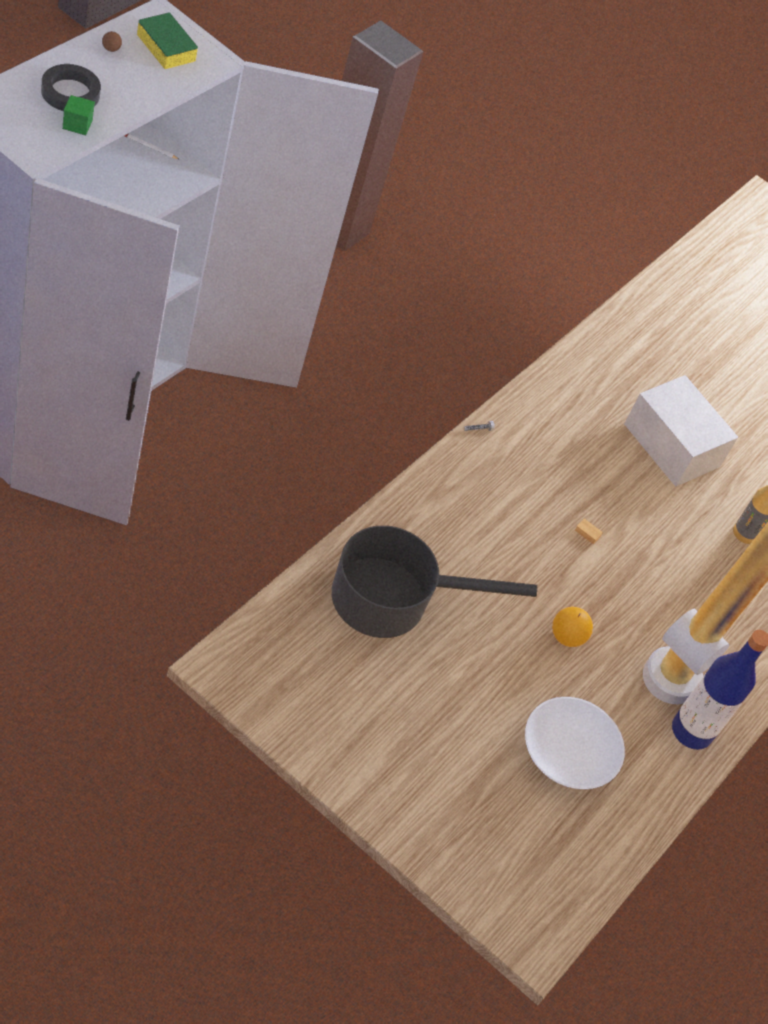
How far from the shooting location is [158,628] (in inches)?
148.80

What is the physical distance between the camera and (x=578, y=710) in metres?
2.87

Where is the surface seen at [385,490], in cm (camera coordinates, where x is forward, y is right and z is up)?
(308.9, 0.3, 3.9)

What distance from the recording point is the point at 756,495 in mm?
3127

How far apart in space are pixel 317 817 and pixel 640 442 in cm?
104.4

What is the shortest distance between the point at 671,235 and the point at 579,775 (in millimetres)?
2490

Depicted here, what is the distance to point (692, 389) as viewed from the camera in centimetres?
327.7

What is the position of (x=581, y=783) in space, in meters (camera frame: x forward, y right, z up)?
(2.799, 0.323, -0.444)

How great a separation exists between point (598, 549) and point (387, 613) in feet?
1.60

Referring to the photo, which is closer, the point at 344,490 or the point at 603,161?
the point at 344,490

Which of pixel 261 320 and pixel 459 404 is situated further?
pixel 459 404

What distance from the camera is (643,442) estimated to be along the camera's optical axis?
328.3cm

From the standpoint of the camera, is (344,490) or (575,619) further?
(344,490)

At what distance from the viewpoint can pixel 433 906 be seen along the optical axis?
2644mm

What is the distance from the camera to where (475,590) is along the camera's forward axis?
9.464ft

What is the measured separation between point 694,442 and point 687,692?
517mm

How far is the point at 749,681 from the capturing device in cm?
275.4
